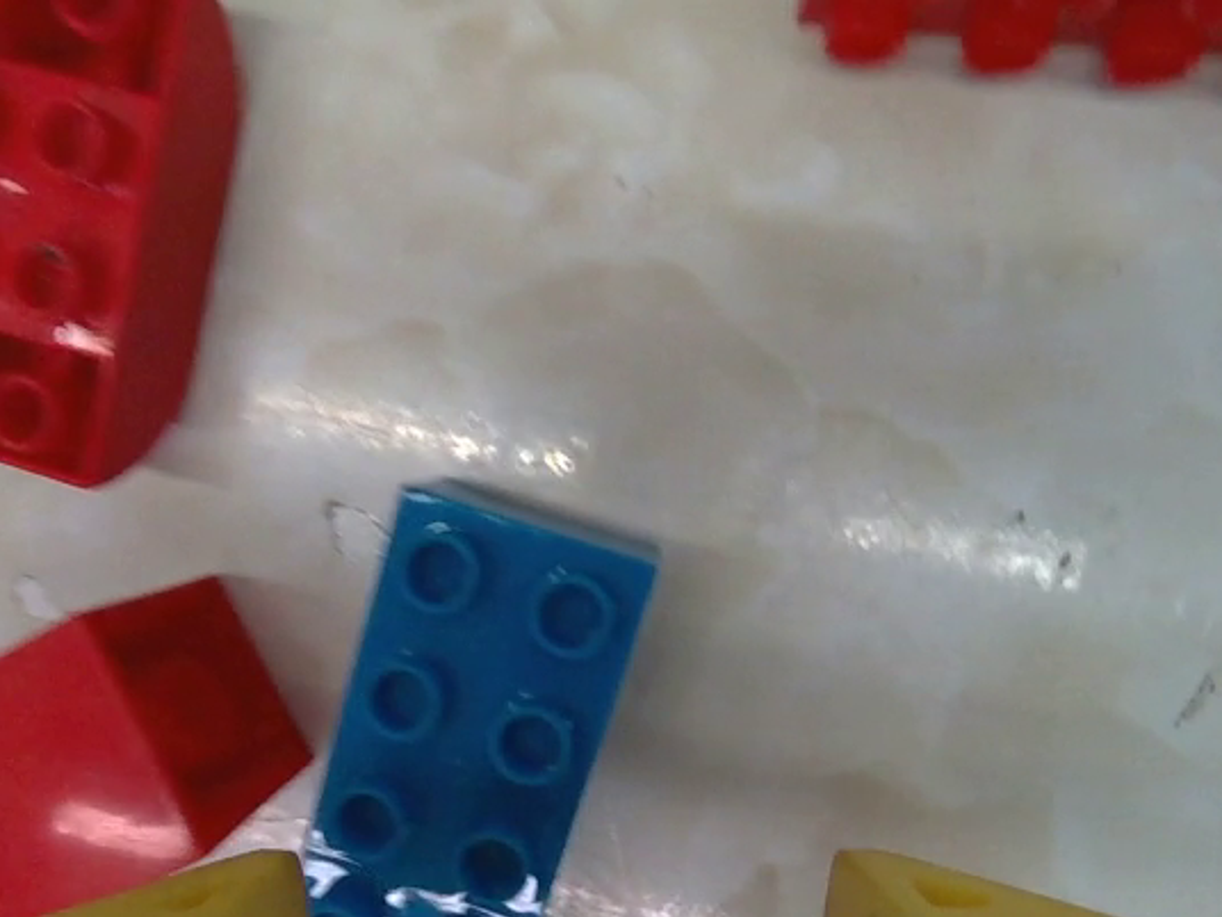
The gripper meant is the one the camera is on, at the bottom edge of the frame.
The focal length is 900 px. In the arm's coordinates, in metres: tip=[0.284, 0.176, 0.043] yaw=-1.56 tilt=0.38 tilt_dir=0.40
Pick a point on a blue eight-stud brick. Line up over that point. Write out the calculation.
Blue eight-stud brick: at (482, 753)
Spot straight below the gripper: (586, 830)
Offset right in the image ≈ -0.013 m
Offset up in the image ≈ 0.009 m
Image right, in the arm's axes = (cos(yaw), sin(yaw)) = (cos(-1.56), sin(-1.56)) = (0.011, -1.000)
Image up, in the arm's axes = (-sin(yaw), cos(yaw)) = (1.000, 0.011)
Move = offset right * image right + offset up * image up = -0.013 * (0.011, -1.000) + 0.009 * (1.000, 0.011) = (0.009, 0.013) m
Goal = tip + move = (0.284, 0.176) + (0.009, 0.013) = (0.293, 0.189) m
Distance to move = sqrt(0.009^2 + 0.013^2) = 0.016 m
Lined up to begin with (within 0.02 m)? 0.016 < 0.02, so yes
